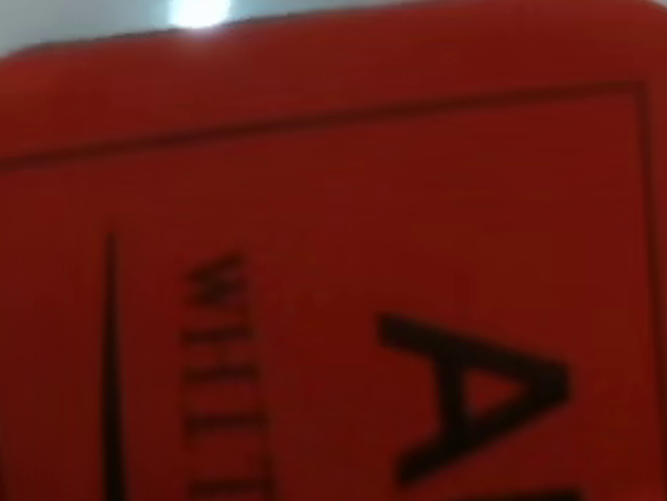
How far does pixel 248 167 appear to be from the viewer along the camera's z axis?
8.3 cm

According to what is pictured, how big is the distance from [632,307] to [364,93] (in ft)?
0.065

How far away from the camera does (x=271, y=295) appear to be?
0.083m

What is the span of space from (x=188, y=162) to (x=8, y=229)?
0.036ft

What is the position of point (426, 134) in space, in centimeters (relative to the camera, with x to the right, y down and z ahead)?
(0.5, -0.7, 8.3)

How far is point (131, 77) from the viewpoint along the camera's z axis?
83mm

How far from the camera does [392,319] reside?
0.084 metres

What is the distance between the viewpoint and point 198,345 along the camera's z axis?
3.30 inches

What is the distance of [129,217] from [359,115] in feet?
0.047

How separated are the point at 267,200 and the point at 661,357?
0.025m

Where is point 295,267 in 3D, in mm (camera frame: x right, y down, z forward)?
(-2, 1, 83)

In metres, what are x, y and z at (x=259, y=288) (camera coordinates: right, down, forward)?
(-0.004, 0.002, 0.083)

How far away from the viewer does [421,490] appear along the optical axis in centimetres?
8.5

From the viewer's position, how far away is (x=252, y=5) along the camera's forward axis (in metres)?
0.106

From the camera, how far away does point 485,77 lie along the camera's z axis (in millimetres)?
83

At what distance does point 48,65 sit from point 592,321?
3.5cm

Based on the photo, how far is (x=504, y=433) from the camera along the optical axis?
0.279ft
